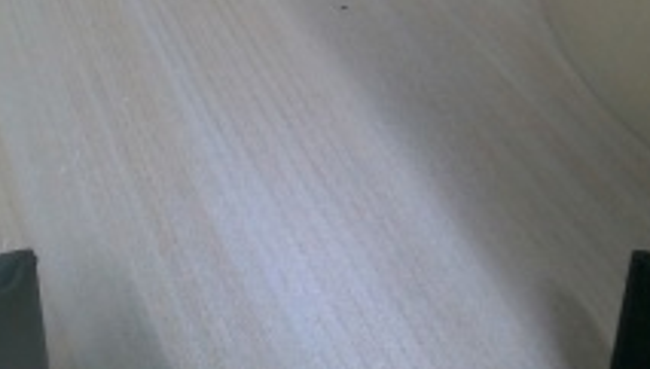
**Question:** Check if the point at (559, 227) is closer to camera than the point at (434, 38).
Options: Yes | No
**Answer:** Yes

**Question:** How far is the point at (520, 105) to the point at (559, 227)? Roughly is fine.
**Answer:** 0.03 metres

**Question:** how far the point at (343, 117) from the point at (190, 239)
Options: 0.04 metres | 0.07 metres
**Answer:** 0.04 metres

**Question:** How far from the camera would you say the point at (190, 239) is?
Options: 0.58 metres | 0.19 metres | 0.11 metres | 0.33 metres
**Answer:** 0.11 metres

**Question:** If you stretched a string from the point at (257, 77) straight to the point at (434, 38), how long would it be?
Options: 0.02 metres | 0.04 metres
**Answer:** 0.04 metres

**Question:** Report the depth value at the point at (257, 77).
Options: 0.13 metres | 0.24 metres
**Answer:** 0.13 metres

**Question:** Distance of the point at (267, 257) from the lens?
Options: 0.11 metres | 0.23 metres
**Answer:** 0.11 metres

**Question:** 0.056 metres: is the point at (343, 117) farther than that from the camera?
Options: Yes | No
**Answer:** Yes

